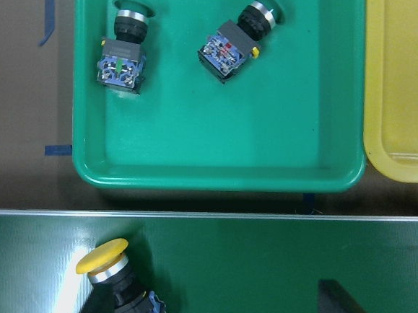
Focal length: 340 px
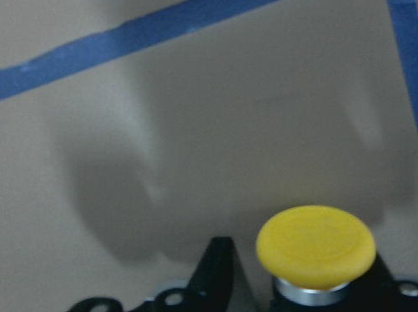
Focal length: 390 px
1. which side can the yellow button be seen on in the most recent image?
right
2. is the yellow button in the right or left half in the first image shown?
left
